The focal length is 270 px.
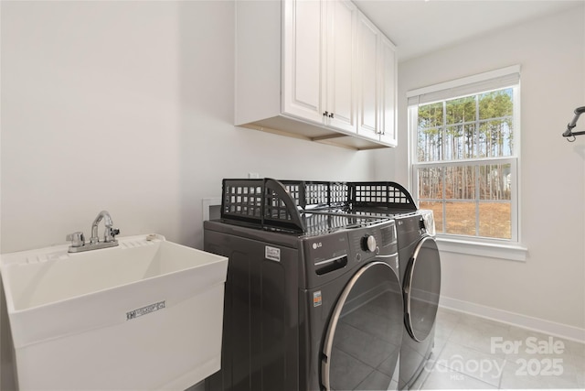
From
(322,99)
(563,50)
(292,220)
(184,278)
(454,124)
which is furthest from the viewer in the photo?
(454,124)

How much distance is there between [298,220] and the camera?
38.9 inches

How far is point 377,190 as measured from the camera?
2094mm

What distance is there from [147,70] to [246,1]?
2.40 ft

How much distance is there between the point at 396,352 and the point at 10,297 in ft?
4.59

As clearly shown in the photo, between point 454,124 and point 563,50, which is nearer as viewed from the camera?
point 563,50

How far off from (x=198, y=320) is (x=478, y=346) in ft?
7.33

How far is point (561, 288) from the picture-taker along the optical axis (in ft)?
7.12

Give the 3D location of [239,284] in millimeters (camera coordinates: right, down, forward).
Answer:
(-223, 369, 1125)

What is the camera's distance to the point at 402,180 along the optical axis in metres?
3.03

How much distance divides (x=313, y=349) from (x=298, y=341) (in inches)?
2.0

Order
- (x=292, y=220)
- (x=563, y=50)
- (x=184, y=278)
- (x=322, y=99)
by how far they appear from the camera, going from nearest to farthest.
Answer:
(x=184, y=278), (x=292, y=220), (x=322, y=99), (x=563, y=50)

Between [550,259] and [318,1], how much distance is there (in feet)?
8.67

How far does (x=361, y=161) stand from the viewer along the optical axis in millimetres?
2910

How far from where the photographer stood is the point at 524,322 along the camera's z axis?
231cm

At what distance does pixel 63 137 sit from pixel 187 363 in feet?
3.14

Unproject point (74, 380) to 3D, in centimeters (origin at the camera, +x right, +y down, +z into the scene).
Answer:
(-47, 40, 58)

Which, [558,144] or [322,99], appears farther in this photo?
[558,144]

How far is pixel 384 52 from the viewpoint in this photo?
230 centimetres

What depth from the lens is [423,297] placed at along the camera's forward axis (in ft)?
5.11

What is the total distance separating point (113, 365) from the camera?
633mm

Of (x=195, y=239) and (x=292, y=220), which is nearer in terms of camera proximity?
(x=292, y=220)

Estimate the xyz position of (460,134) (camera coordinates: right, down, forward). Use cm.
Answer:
(168, -61, 270)
